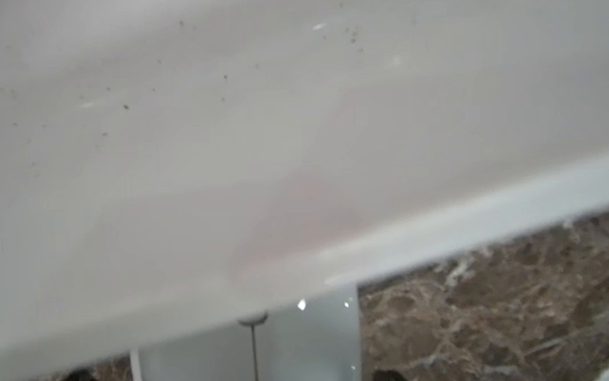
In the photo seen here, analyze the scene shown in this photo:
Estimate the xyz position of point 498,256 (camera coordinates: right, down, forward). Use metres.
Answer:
(0.056, 0.018, 0.128)

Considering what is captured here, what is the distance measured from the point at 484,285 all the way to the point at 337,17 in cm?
9.0

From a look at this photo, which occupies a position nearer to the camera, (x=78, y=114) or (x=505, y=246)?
(x=78, y=114)

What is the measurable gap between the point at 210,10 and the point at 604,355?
166 mm

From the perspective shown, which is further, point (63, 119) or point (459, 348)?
point (459, 348)

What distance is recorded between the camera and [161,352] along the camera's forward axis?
0.10 metres

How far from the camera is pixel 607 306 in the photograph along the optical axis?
14.4 cm

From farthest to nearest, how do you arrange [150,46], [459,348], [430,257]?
[459,348], [430,257], [150,46]

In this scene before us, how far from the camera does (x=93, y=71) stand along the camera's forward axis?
0.277 ft

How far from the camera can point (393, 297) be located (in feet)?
0.42

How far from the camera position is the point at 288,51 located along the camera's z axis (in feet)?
0.30

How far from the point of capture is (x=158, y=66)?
0.09 meters

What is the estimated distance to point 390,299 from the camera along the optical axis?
0.13m

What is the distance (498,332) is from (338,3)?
11.1 cm

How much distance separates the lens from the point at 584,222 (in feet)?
0.42

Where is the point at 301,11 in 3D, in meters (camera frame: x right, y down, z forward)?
(-0.001, -0.040, 0.090)

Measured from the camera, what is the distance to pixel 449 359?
0.462 ft

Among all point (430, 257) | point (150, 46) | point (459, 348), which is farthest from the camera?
point (459, 348)

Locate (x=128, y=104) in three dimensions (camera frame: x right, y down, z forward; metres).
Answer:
(-0.044, -0.020, 0.089)

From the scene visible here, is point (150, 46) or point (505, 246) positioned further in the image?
point (505, 246)

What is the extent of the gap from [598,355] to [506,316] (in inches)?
1.54

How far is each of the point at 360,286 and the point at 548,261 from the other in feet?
0.19

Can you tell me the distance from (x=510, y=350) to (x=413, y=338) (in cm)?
3.4
